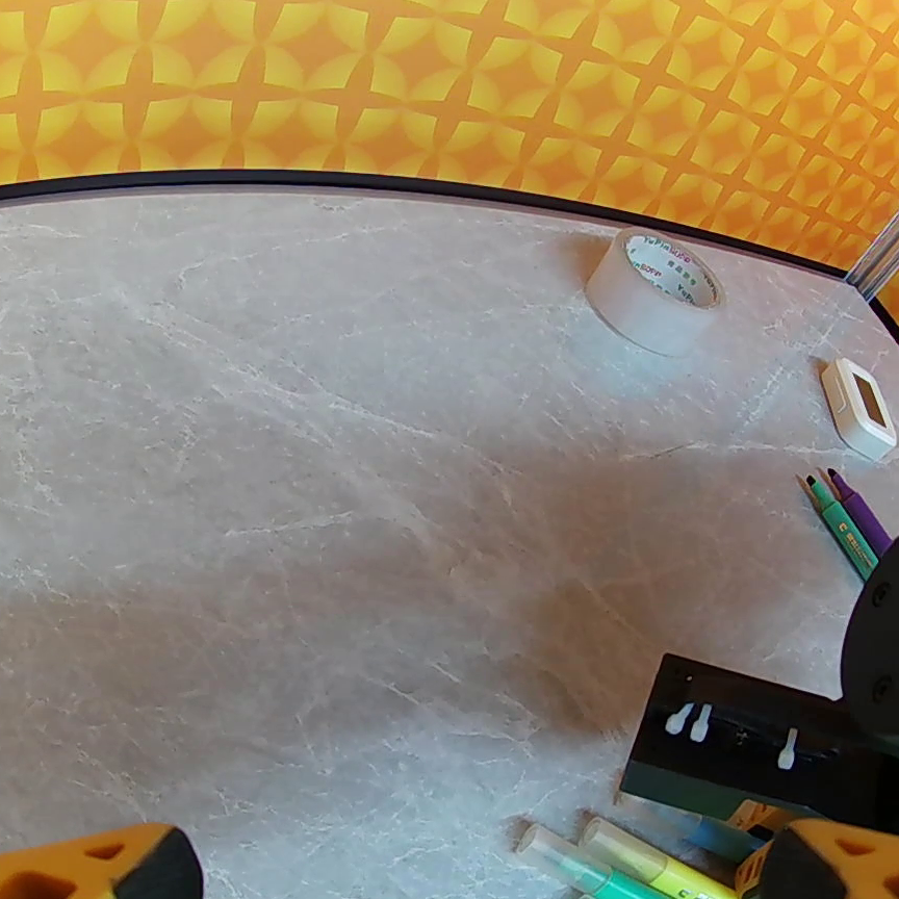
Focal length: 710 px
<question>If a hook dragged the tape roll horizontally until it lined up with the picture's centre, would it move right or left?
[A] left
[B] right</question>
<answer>[A]</answer>
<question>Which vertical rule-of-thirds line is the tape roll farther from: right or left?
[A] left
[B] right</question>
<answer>[A]</answer>
